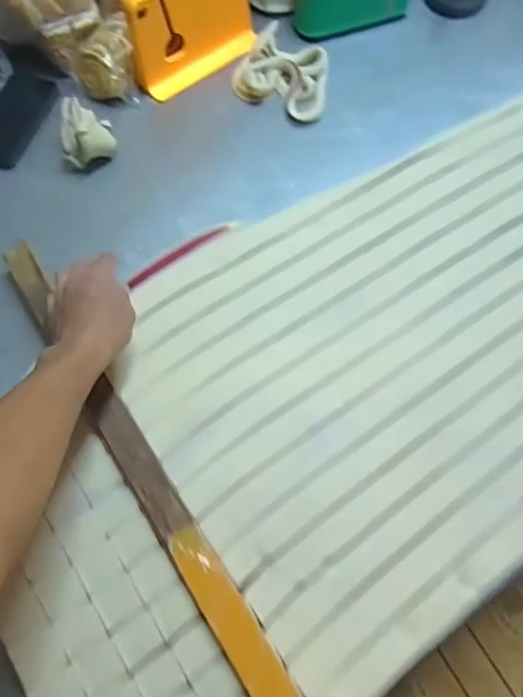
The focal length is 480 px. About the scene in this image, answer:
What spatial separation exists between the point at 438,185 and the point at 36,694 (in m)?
0.764

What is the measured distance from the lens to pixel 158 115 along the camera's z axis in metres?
0.740

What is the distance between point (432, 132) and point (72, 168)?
0.545m

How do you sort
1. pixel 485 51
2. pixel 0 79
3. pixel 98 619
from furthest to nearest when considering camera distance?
pixel 485 51 → pixel 0 79 → pixel 98 619

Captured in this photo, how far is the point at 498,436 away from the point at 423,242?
26.8 centimetres

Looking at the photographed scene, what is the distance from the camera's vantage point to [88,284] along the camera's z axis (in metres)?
0.481

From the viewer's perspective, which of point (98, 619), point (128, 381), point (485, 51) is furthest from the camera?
point (485, 51)

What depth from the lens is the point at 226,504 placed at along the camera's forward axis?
51.8 cm

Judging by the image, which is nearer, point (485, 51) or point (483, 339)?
point (483, 339)

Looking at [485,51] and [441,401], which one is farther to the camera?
[485,51]

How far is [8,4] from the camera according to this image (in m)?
0.671

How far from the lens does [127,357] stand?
56.3cm

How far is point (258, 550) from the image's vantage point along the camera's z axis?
502 millimetres

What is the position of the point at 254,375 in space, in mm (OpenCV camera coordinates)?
(-9, 33, 574)

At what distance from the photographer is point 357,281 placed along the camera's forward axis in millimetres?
609

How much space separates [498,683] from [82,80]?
1.500 meters

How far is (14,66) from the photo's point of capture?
0.744 meters

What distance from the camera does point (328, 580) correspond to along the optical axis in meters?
0.494

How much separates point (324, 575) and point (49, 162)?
2.195ft

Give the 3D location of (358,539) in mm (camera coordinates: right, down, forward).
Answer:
(103, 204, 507)

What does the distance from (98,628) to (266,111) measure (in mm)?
712

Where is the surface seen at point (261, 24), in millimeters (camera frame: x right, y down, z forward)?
(1, -542, 798)

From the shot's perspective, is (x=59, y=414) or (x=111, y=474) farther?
(x=111, y=474)
